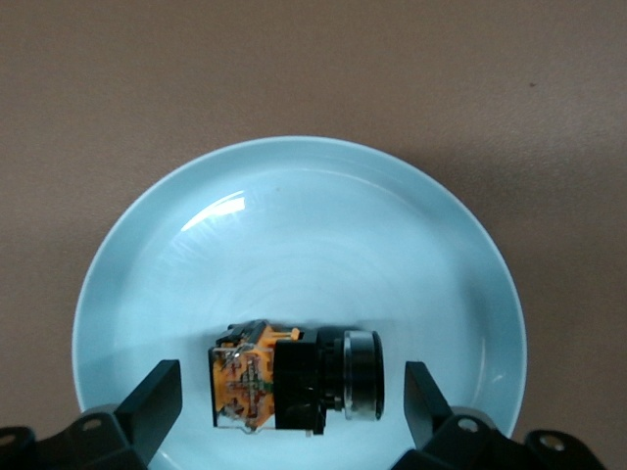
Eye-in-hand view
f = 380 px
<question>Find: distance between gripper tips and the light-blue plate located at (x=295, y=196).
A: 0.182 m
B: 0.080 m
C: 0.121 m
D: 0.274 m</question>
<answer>B</answer>
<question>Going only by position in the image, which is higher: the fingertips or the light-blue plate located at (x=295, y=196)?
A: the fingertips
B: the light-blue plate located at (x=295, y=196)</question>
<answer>B</answer>
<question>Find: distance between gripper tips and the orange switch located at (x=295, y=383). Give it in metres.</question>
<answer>0.026 m</answer>
